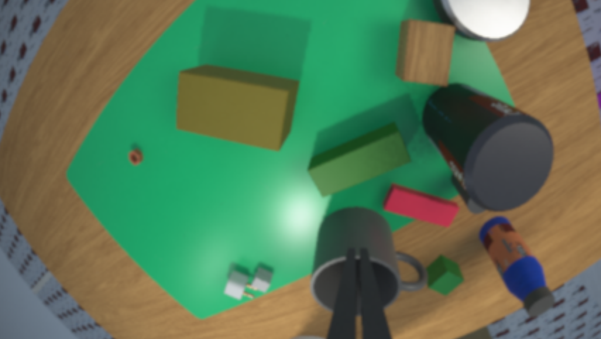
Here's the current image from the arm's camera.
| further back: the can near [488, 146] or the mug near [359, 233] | the mug |
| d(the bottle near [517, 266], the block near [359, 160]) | 0.187 meters |
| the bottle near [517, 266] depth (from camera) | 0.222 meters |
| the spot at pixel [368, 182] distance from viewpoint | 0.296 meters |
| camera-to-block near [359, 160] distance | 0.253 meters |
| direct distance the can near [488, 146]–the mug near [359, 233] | 0.153 meters |
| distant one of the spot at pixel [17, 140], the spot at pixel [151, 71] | the spot at pixel [17, 140] |
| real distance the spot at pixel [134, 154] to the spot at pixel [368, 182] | 0.274 meters |
